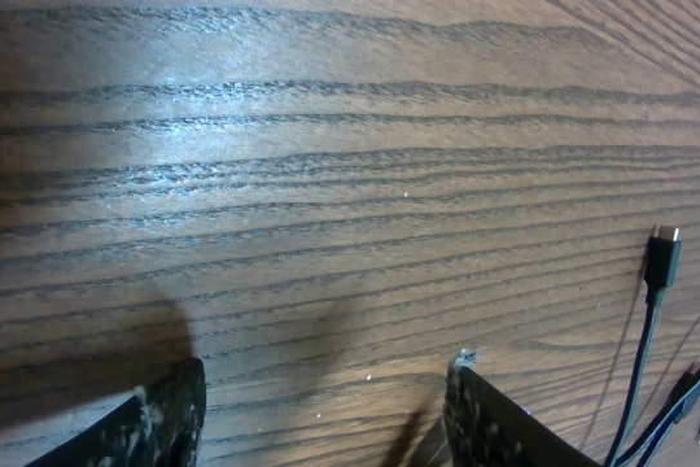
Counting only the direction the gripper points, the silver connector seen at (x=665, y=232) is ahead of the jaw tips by 4.6in.
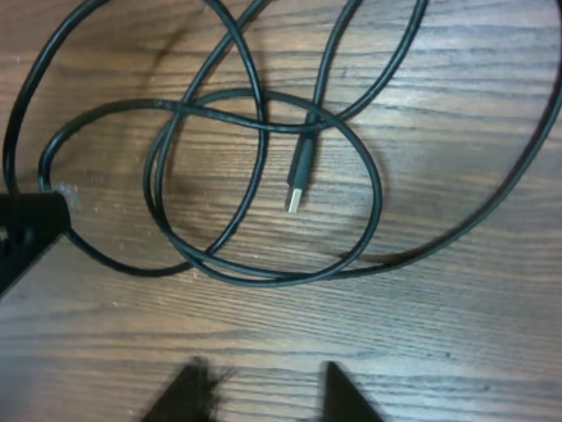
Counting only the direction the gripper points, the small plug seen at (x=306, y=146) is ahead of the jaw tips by 4.9in.
